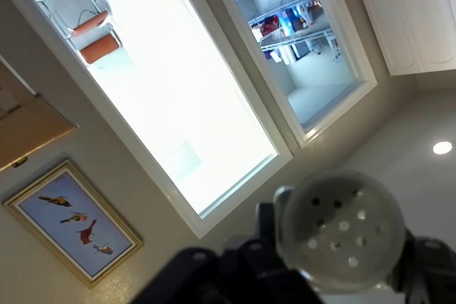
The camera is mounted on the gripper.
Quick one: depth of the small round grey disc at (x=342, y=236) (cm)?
Estimated at 13.5 centimeters.

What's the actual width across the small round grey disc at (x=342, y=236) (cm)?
4.6 centimeters, roughly.

